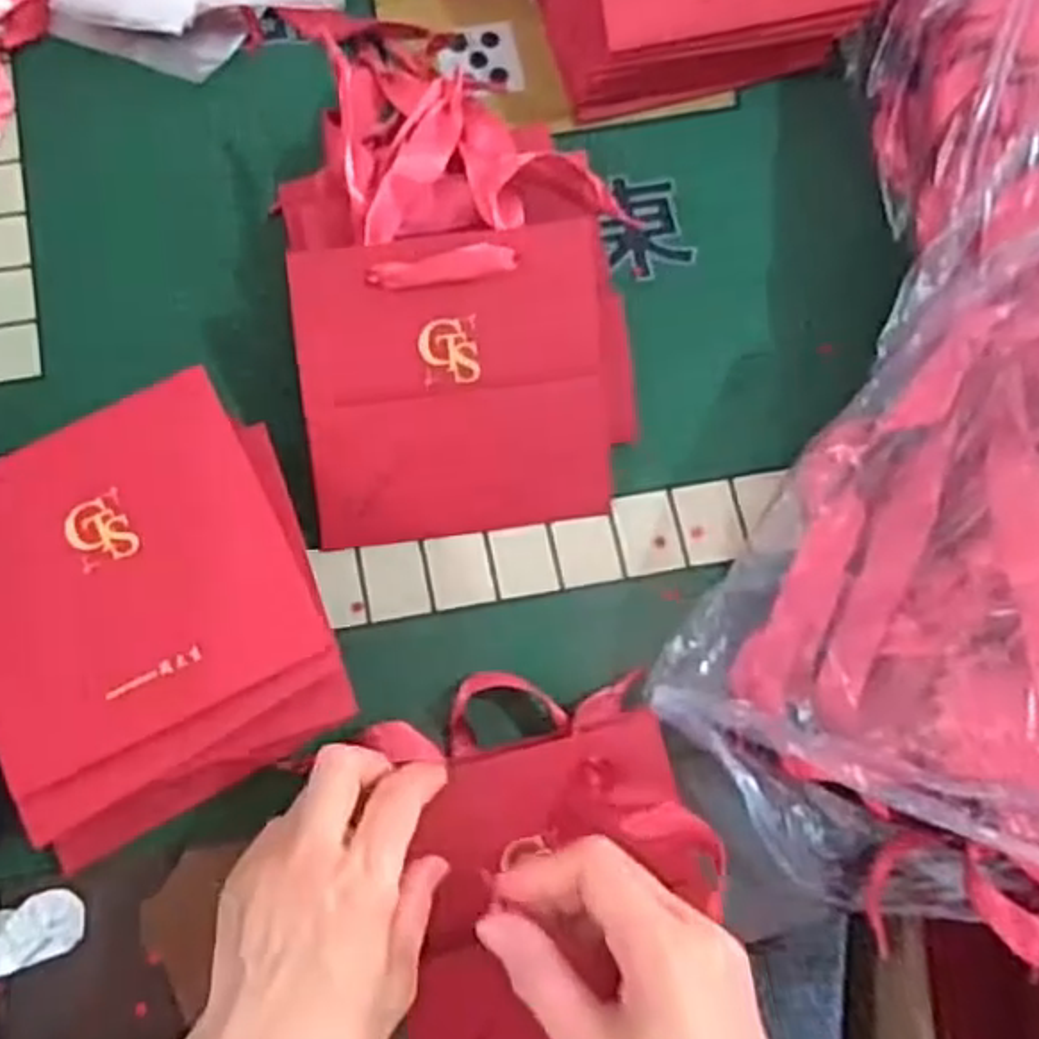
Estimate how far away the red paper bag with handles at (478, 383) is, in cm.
47.6
